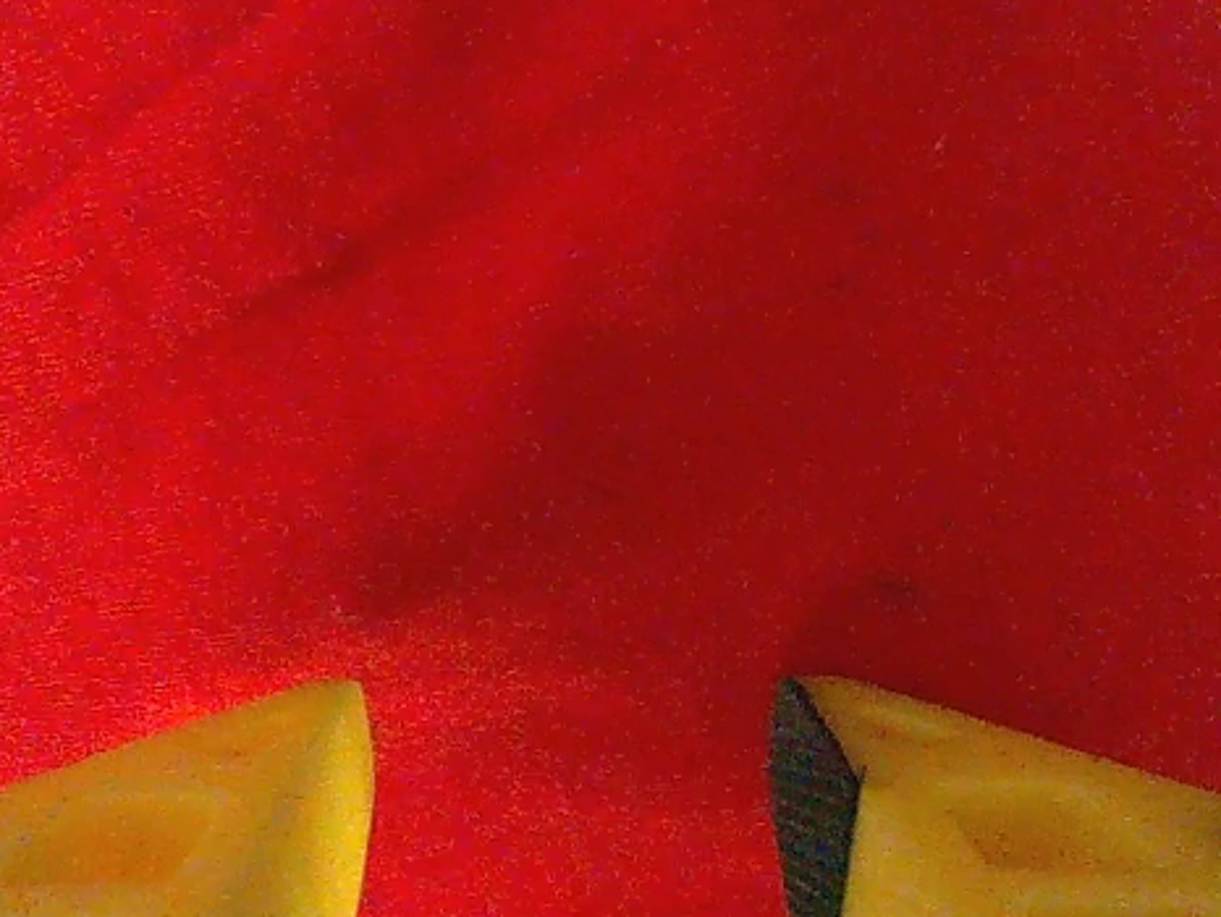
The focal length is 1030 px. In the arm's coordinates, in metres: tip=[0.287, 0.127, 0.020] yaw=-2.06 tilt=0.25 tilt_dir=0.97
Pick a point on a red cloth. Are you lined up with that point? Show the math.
Red cloth: at (556, 226)
Going straight down, the gripper lands at: (590, 671)
Gap right in the image ≈ -0.002 m
Gap up in the image ≈ 0.045 m
Image right, in the arm's axes = (cos(yaw), sin(yaw)) = (cos(-2.06), sin(-2.06)) = (-0.470, -0.883)
Image up, in the arm's axes = (-sin(yaw), cos(yaw)) = (0.883, -0.470)
Move = gap right × image right + gap up × image up = -0.002 × (-0.470, -0.883) + 0.045 × (0.883, -0.470) = (0.041, -0.019) m
Goal = tip + move = (0.287, 0.127) + (0.041, -0.019) = (0.328, 0.108) m
Distance to move = √(0.041² + (-0.019)²) = 0.045 m
Lined up (within 0.02 m)? 0.045 ≥ 0.02, so no
